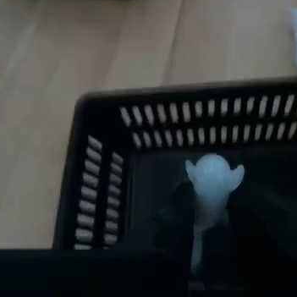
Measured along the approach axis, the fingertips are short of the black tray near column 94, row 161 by 4 cm.
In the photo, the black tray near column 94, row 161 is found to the left of the gripper.
